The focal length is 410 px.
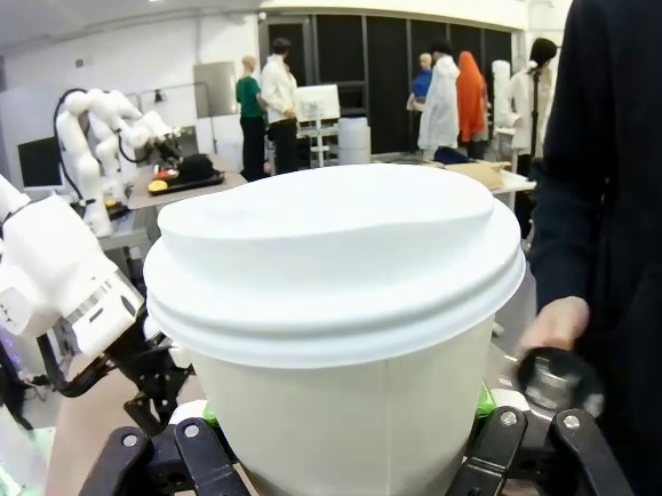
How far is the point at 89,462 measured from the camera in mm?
511

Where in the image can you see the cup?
(334, 313)

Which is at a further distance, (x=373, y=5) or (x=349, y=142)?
(x=373, y=5)

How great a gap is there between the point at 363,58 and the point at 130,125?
17.259 feet

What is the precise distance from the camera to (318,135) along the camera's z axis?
5.040 metres

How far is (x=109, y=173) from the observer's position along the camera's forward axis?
252.5 cm

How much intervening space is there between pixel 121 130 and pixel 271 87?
87.89 inches

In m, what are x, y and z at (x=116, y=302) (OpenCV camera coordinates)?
(-0.216, 0.053, 0.379)

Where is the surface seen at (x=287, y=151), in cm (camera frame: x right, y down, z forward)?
(-45.4, -100.5, 425.6)

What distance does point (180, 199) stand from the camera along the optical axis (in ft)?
5.850

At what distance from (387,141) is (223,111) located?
2.777 meters

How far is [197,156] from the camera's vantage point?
6.393 ft

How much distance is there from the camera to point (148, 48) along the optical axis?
5228 mm

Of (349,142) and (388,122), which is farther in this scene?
(388,122)

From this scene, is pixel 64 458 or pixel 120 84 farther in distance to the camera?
pixel 120 84

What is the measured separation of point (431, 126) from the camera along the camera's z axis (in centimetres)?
344.7

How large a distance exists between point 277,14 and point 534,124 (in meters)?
4.727

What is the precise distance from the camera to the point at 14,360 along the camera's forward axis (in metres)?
2.039
